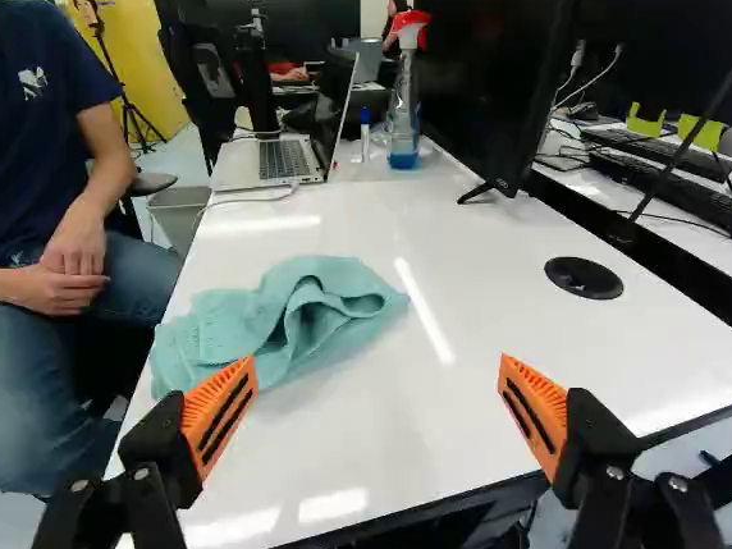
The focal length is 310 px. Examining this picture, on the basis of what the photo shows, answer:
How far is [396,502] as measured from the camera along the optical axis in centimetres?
18.6

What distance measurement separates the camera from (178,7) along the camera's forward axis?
3.077ft

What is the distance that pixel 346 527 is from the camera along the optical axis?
0.582 ft

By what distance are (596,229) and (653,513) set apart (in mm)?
548

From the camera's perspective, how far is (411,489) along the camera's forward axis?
19.2cm

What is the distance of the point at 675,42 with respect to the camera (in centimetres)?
39.9

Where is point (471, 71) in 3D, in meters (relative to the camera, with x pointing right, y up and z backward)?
(0.180, 0.344, -0.538)

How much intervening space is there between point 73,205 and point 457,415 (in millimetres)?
777

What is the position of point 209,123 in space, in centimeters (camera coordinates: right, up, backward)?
(-60.8, 58.3, -124.0)

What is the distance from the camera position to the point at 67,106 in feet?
1.849

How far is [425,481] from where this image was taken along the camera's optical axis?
19.6 cm

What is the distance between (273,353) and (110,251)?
0.665m

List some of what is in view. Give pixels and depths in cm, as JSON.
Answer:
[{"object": "white table", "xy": [490, 351], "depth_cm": 28.7}]

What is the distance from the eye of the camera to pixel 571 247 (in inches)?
17.29

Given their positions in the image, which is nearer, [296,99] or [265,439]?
[265,439]

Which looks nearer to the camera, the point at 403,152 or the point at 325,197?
the point at 325,197

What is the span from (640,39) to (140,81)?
3927 mm

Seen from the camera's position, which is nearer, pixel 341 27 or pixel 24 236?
pixel 24 236
